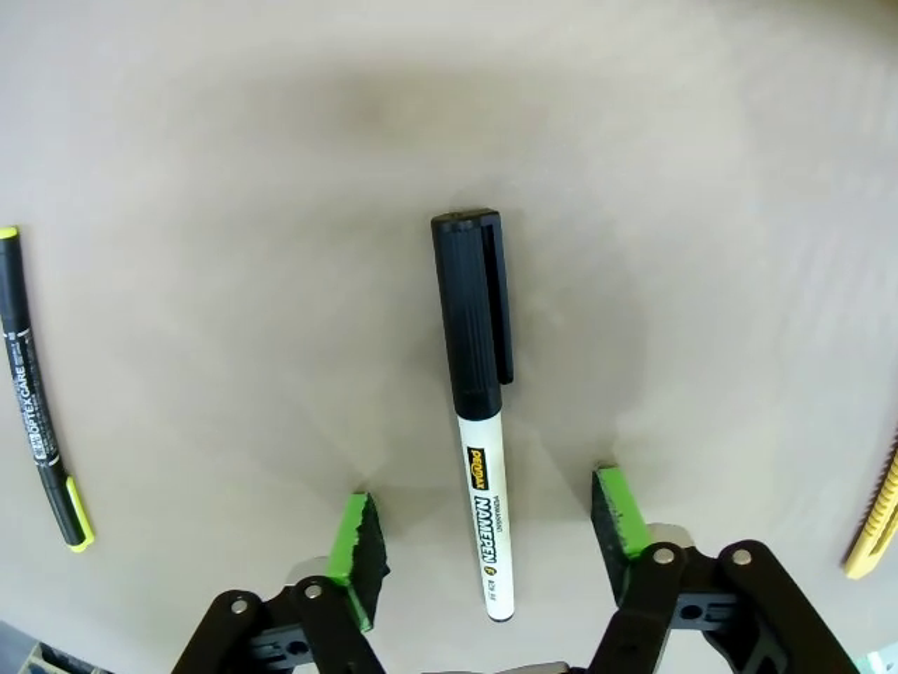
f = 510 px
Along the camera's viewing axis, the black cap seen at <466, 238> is 11 centimetres out.
